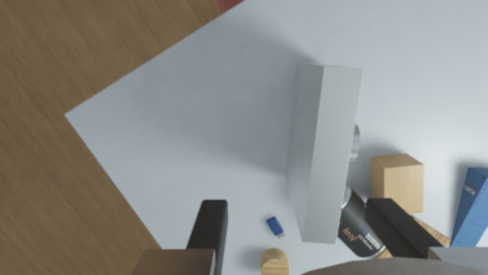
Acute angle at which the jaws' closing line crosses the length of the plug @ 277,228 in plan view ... 61°
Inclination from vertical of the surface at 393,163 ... 1°
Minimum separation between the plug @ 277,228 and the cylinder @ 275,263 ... 0.024 m
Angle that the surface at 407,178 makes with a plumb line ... 90°
